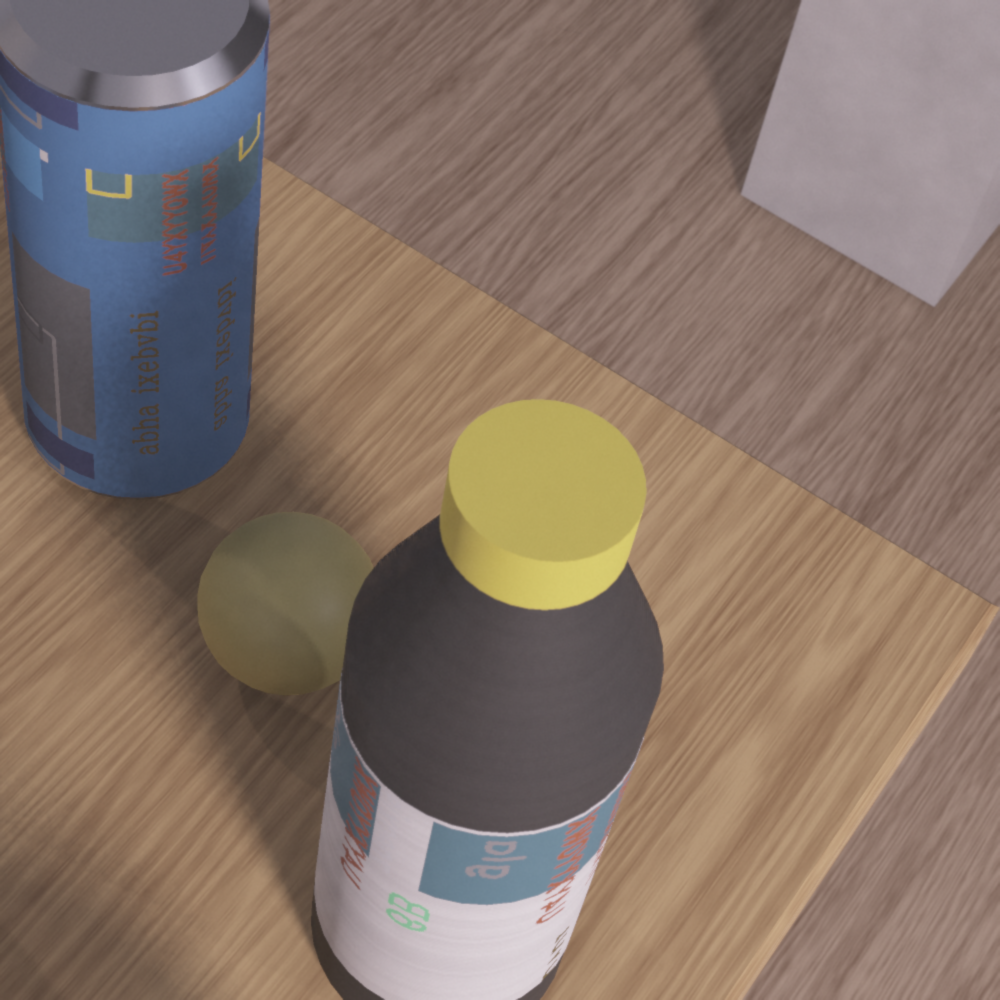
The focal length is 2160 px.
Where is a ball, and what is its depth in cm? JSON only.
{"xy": [282, 601], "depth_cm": 45.0}
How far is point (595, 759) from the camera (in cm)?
35.1
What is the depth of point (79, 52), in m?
0.399
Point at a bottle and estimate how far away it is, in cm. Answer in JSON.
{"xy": [488, 717], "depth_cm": 34.1}
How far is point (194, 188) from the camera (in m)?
0.421
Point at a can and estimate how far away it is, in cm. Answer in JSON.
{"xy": [134, 231], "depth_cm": 42.5}
